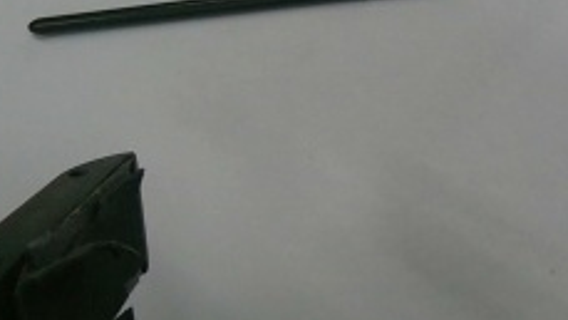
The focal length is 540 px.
Question: How far is the point at x=301, y=288 from where the picture was taken (meters)? Round it.
Answer: 0.16

Question: How far away from the viewer does the brush seen at x=214, y=3 sit (meters)? Round it.
Answer: 0.18

Question: Say how far the point at x=301, y=288 is from the brush seen at x=214, y=3. Report lengths in meters. Round it.
Answer: 0.10

Question: So which is further, the point at x=388, y=293 or the point at x=6, y=231?
Answer: point at x=388, y=293

Question: What is the depth value of the point at x=532, y=259 (meters)? Round it.
Answer: 0.15

Question: At what distance from the camera does the point at x=385, y=194 appear (meters)? Round it.
Answer: 0.16

Question: what's the real distance the point at x=532, y=259 to the point at x=6, y=231
Report lengths in meters. Round it.
Answer: 0.13

Question: the depth at the point at x=35, y=209 (meters)? Round it.
Answer: 0.08

